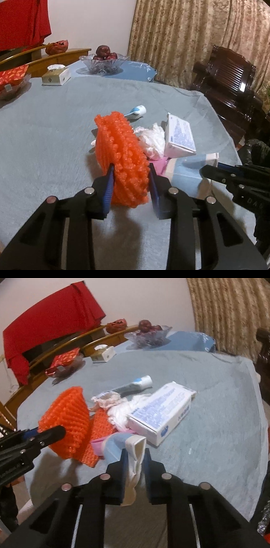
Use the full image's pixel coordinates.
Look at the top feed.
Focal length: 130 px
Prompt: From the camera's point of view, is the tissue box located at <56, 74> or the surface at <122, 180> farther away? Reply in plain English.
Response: In terms of distance to the camera, between the surface at <122, 180> and the tissue box located at <56, 74> the larger belongs to the tissue box located at <56, 74>.

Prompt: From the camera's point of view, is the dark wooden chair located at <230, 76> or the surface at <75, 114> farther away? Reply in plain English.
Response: In terms of distance to the camera, between the surface at <75, 114> and the dark wooden chair located at <230, 76> the larger belongs to the dark wooden chair located at <230, 76>.

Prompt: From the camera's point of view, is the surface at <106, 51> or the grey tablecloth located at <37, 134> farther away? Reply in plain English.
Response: In terms of distance to the camera, between the grey tablecloth located at <37, 134> and the surface at <106, 51> the larger belongs to the surface at <106, 51>.

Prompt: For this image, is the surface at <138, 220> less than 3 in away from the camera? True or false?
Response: False

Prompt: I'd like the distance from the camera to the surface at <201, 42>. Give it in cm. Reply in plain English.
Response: Looking through the camera, the surface at <201, 42> is about 138.0 cm away.

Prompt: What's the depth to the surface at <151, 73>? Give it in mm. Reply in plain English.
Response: Seen from the camera, the surface at <151, 73> lies at a depth of 932 mm.

